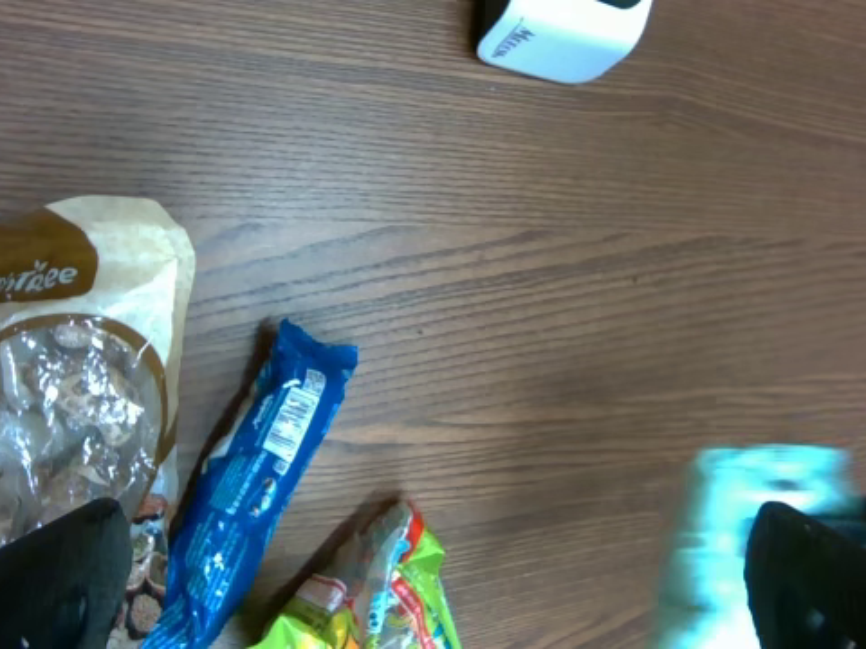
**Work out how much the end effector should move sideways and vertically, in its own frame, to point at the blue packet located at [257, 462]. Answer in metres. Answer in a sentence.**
To line the gripper up with the blue packet located at [257, 462] in its own frame, it should move 0.087 metres left and 0.118 metres down.

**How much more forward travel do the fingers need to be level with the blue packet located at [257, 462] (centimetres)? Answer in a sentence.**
Moving straight along its axis, the tool tip reaches the level of the blue packet located at [257, 462] after 16.3 centimetres.

